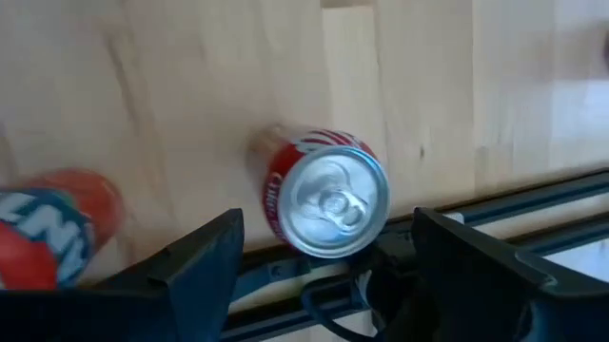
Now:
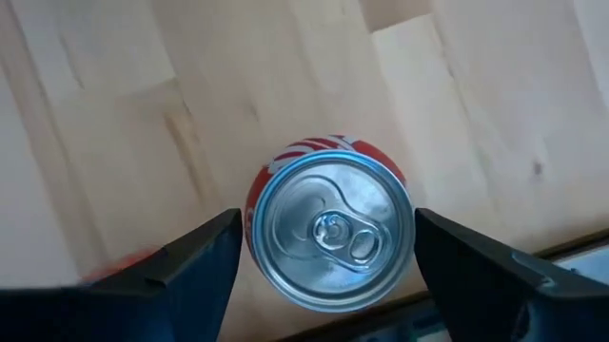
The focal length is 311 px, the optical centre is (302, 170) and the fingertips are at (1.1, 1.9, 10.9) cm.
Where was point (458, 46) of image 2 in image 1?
[388, 41]
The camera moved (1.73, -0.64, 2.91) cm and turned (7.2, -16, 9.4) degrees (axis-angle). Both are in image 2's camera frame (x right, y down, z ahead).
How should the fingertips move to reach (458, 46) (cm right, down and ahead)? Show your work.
Same point in image 1: (388, 41)
Lens distortion: small
With the camera's turn undone = (388, 41) rotated by (-7.2, 16, -9.4) degrees = (463, 53)
Shift in y = 53 − 46 = 7 px, too small to triangulate
Depth by eye ≈ 22.0 cm
Right of the camera ≈ 11.2 cm
Down from the camera ≈ -9.0 cm
Offset = (right, down, depth) − fingertips = (11.2, -9.0, 22.0) − (1.1, 1.9, 10.9) = (10.1, -10.9, 11.1) cm
Would the fingertips close on that exact spot? no
